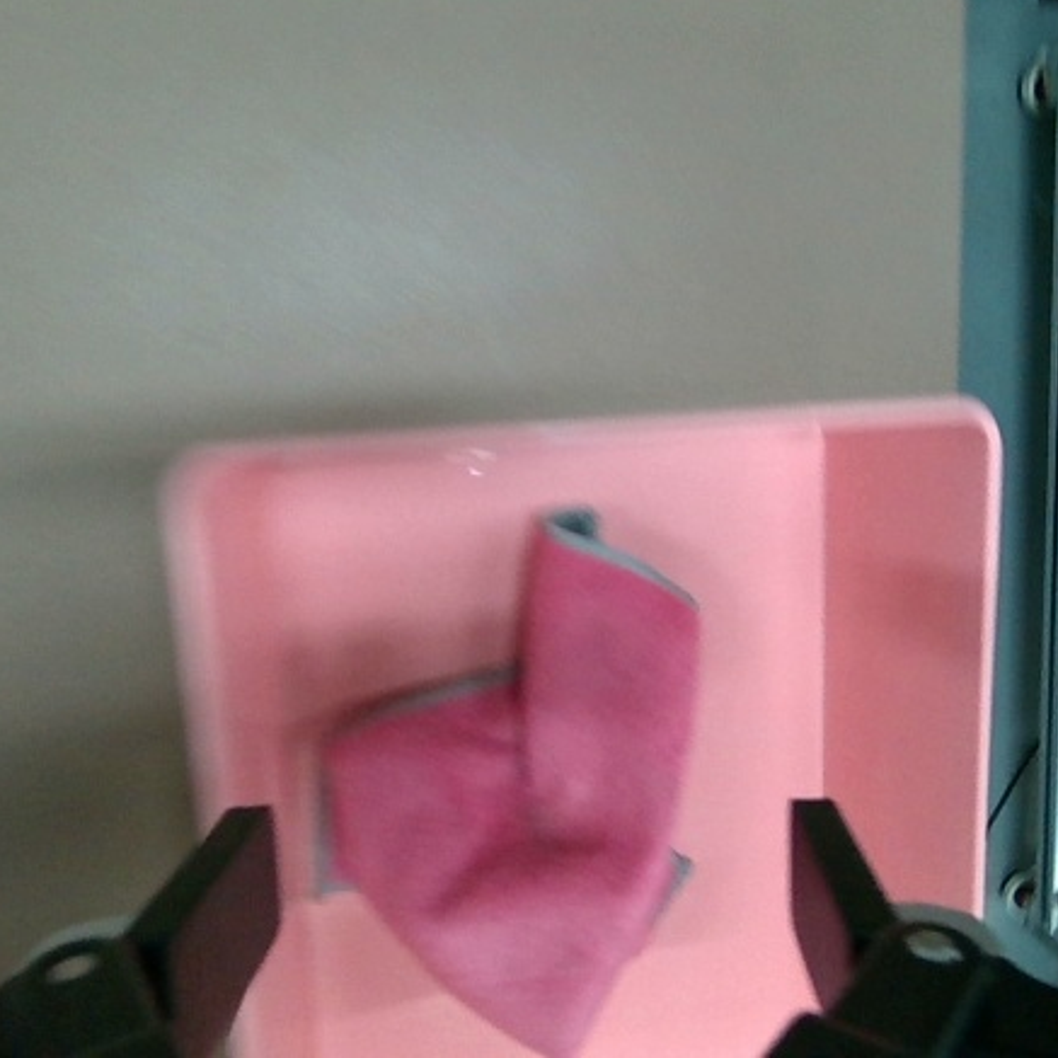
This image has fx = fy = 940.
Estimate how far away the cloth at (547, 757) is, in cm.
33.9
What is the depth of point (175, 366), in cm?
33.0
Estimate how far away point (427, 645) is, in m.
0.366
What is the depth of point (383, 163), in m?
0.337
